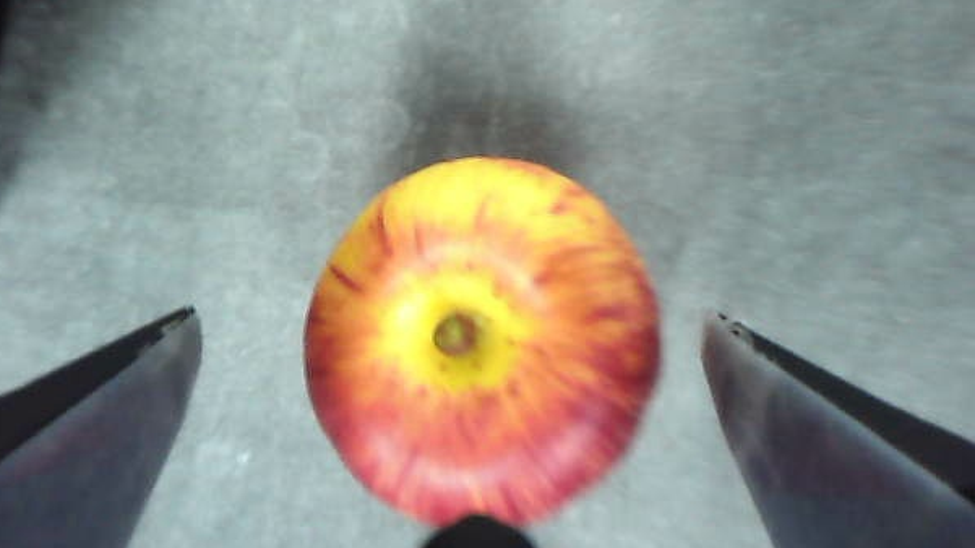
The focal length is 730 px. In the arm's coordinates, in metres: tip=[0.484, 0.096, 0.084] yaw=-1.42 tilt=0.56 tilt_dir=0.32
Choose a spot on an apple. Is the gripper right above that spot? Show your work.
Apple: pixel (481, 336)
Spot straight below the gripper: (468, 328)
Error right in the image ≈ 0.003 m
Error up in the image ≈ -0.001 m
Image right, in the arm's axes = (cos(yaw), sin(yaw)) = (cos(-1.42), sin(-1.42)) = (0.150, -0.989)
Image up, in the arm's axes = (-sin(yaw), cos(yaw)) = (0.989, 0.150)
Move = error right * image right + error up * image up = 0.003 * (0.150, -0.989) + (-0.001) * (0.989, 0.150) = (-0.001, -0.003) m
Goal = tip + move = (0.484, 0.096) + (-0.001, -0.003) = (0.483, 0.093) m
Length of the move = sqrt((-0.001)^2 + (-0.003)^2) = 0.003 m
Lined up (within 0.02 m)? 0.003 < 0.02, so yes
